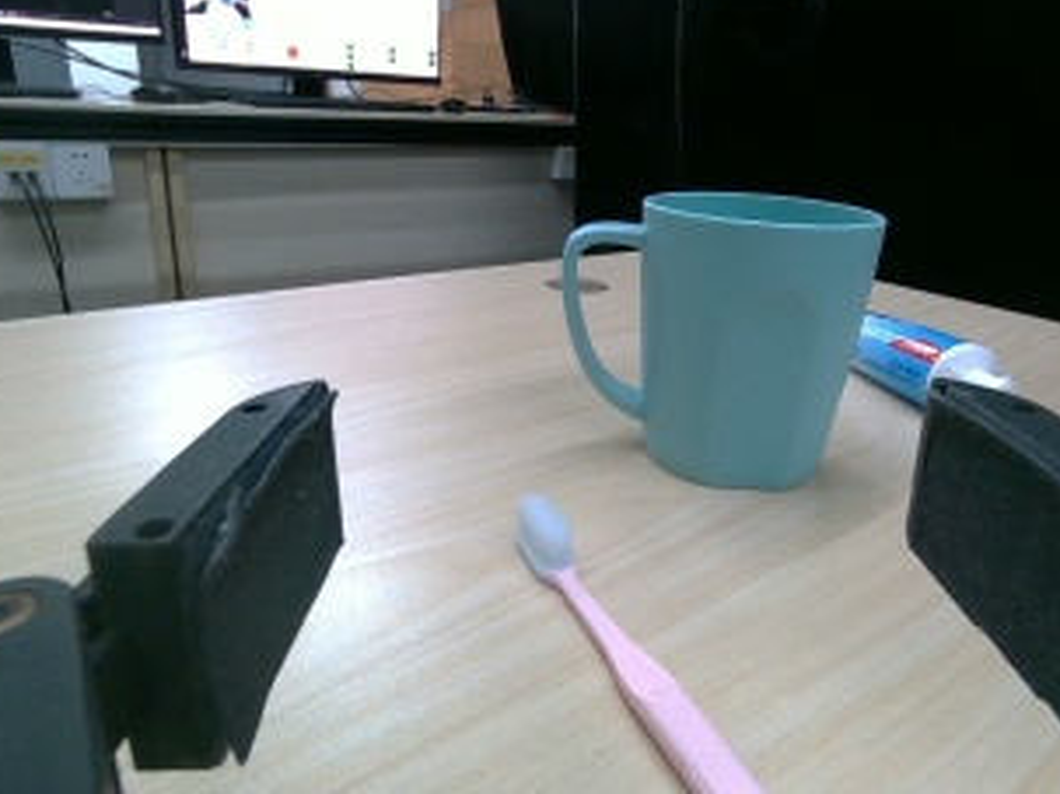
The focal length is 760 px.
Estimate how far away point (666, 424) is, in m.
0.290
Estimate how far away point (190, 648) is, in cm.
6.3
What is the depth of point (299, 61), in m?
1.693
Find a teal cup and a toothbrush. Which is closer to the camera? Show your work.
Teal cup: at (746, 330), depth ≈ 25.8 cm
Toothbrush: at (631, 666), depth ≈ 18.8 cm
Comparison: 18.8 < 25.8
Answer: toothbrush
